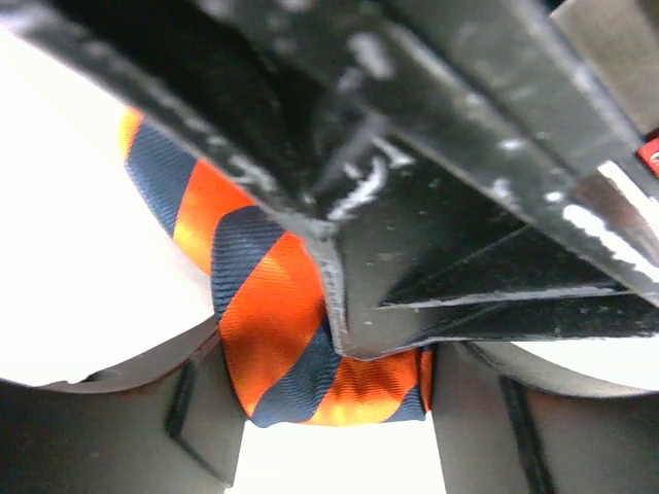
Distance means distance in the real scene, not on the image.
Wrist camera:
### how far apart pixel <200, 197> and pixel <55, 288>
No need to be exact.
About 8 cm

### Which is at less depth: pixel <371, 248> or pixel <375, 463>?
Pixel <371, 248>

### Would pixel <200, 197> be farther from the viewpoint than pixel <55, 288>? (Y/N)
N

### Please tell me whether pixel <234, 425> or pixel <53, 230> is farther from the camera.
Pixel <53, 230>

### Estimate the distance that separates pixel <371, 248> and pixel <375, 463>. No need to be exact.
About 15 cm

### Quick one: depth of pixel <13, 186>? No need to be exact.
About 14 cm

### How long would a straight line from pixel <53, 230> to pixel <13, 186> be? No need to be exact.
About 2 cm

